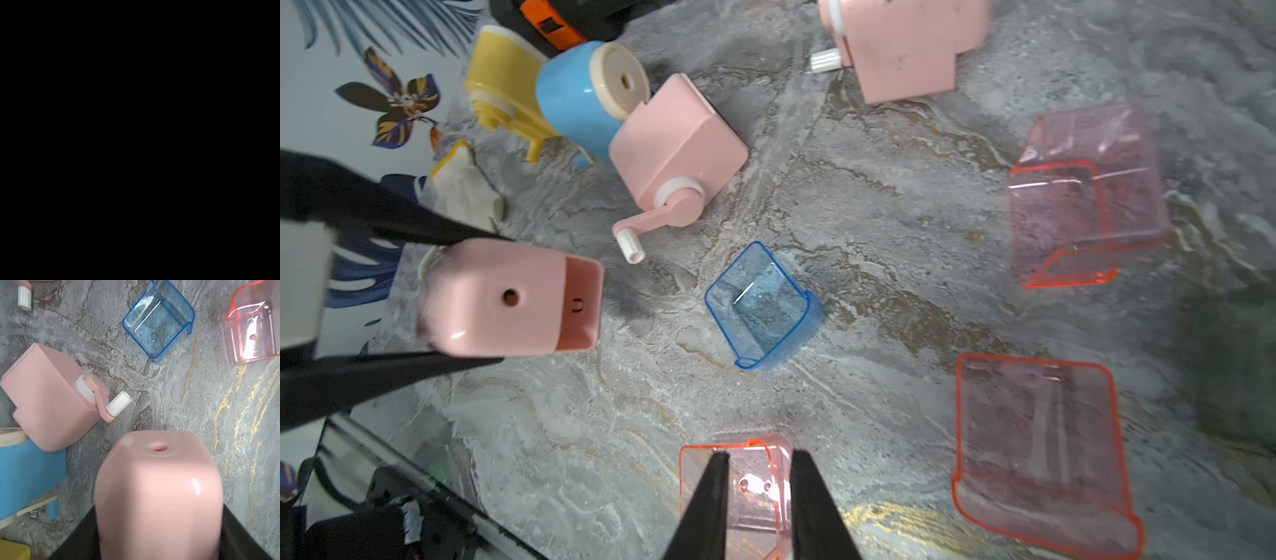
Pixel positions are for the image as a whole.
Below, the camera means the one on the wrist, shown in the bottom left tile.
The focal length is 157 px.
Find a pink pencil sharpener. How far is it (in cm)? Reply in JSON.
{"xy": [158, 493], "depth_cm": 6.1}
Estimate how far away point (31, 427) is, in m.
0.139
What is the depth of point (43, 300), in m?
0.186
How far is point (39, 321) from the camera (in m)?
0.188
